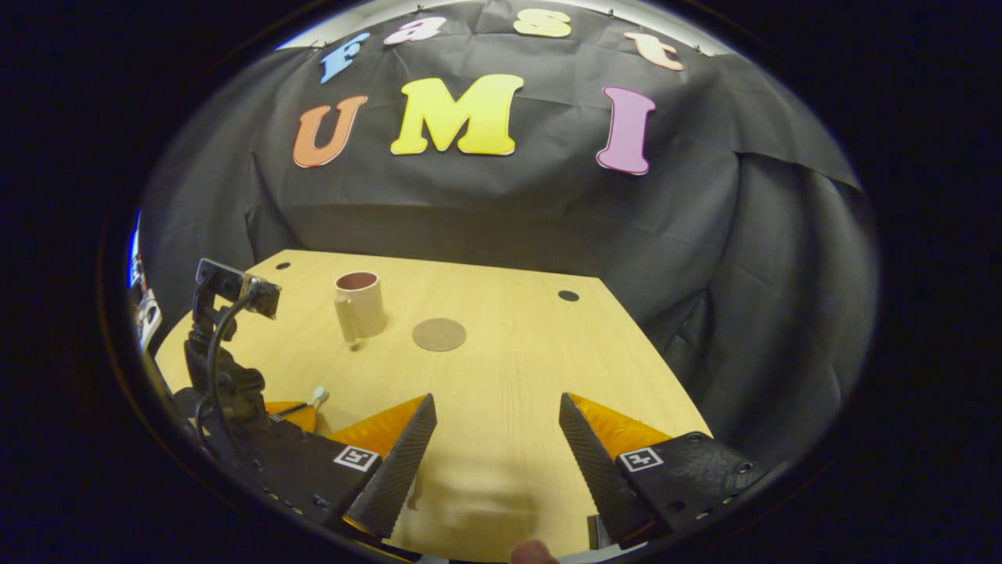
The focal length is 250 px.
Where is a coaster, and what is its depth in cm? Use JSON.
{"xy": [440, 334], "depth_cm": 41.4}
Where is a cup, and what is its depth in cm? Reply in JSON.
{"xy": [360, 292], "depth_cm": 33.7}
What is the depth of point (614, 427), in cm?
9.5
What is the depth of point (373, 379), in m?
0.299
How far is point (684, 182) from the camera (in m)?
0.520
